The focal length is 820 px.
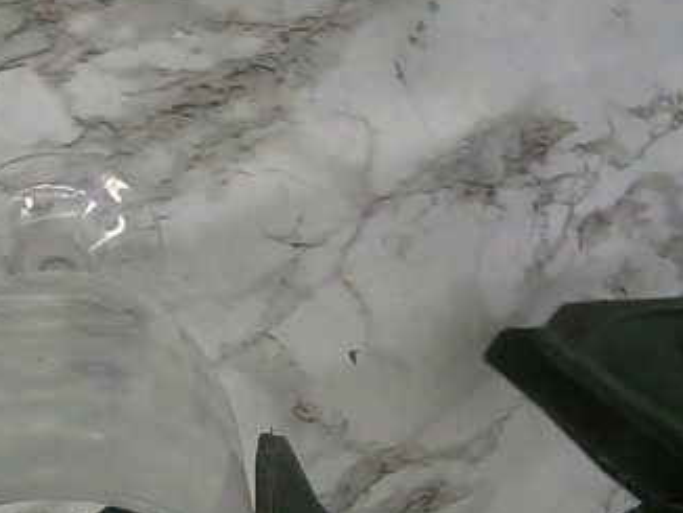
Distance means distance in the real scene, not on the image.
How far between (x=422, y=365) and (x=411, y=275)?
0.134ft

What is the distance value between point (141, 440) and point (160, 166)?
20.3cm

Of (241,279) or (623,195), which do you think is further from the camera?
(623,195)

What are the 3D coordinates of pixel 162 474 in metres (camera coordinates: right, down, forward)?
(-0.026, 0.031, 0.113)

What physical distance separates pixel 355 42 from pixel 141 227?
122mm

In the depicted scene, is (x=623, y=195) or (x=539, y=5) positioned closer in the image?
(x=539, y=5)

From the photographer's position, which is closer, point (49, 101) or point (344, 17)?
point (49, 101)

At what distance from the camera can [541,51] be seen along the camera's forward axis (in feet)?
1.357

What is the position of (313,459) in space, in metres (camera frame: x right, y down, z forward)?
(-0.012, 0.085, 0.336)

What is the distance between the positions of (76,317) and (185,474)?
0.133 feet

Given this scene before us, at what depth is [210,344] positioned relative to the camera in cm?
31.1

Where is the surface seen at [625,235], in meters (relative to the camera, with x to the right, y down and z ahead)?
(0.147, -0.010, 0.448)

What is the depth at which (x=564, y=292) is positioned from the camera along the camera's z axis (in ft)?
1.381

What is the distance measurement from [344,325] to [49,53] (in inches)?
6.13

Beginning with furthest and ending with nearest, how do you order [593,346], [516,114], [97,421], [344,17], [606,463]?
[516,114], [344,17], [606,463], [593,346], [97,421]

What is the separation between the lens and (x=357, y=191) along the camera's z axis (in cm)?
35.2

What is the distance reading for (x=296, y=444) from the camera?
0.332 meters

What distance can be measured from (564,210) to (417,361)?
0.115 m

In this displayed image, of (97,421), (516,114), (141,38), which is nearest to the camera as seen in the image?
(97,421)

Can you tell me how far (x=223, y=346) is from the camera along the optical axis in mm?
314

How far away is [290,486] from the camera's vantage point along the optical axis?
0.366 feet

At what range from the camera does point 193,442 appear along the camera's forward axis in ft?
0.396

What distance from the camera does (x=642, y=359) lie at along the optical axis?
0.750 ft
